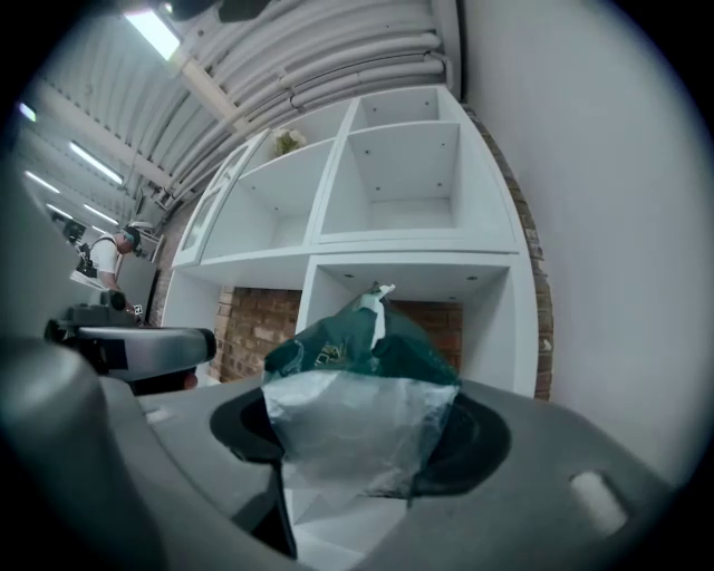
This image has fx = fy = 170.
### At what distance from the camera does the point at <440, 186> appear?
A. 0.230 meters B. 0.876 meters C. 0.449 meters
C

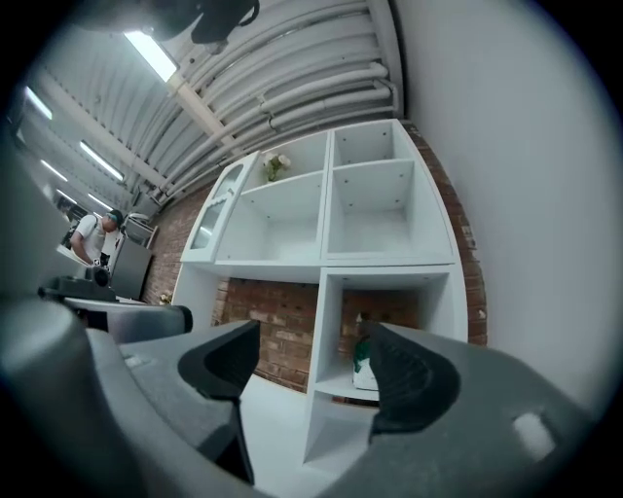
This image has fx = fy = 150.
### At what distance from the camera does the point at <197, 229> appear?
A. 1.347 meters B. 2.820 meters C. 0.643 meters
C

